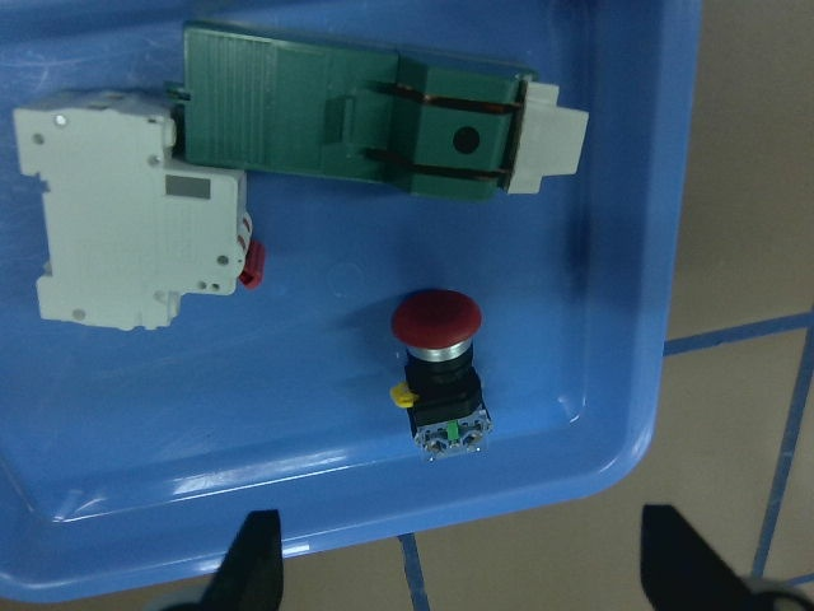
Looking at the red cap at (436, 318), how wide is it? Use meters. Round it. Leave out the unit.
0.04

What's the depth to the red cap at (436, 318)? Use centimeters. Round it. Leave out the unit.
24

